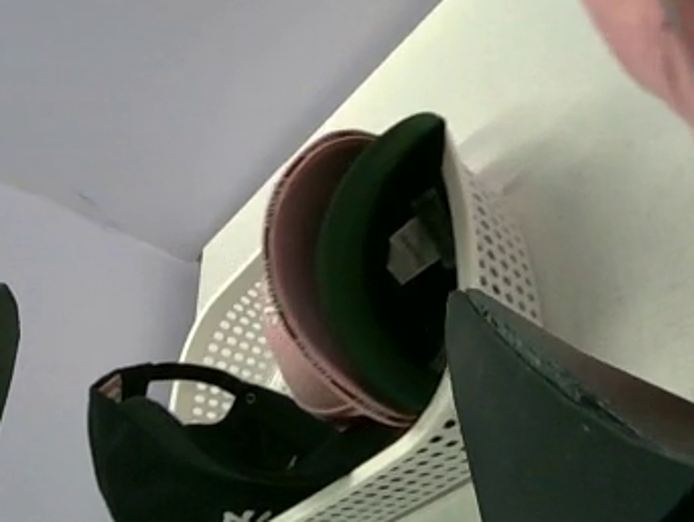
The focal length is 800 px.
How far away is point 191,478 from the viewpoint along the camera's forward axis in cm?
47.9

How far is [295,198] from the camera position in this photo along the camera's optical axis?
15.20 inches

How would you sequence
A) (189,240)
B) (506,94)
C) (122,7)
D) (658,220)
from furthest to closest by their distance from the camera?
(189,240) → (122,7) → (506,94) → (658,220)

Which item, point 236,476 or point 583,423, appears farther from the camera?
point 236,476

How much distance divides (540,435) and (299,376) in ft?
1.328

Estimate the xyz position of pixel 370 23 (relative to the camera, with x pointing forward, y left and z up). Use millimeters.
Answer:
(770, -22, 231)

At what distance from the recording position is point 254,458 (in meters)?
0.639

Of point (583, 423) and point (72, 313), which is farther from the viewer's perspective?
point (72, 313)

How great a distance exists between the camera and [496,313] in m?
0.130

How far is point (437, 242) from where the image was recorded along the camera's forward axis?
487 mm

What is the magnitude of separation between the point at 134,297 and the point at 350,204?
0.643 metres

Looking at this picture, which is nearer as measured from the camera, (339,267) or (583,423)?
(583,423)

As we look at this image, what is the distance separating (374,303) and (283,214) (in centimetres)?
6.7

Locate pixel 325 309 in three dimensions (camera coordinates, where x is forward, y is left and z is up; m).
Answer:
(0.378, 0.011, -0.022)

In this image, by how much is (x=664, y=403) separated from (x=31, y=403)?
817mm

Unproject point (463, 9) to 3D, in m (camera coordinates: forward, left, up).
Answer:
(0.698, -0.101, 0.220)

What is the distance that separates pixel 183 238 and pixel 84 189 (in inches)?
5.67

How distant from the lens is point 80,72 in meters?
0.799

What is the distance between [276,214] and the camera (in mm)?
380

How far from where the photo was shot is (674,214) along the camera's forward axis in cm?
43.8

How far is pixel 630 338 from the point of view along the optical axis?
433mm

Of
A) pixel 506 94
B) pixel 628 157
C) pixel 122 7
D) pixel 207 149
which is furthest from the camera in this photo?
pixel 207 149
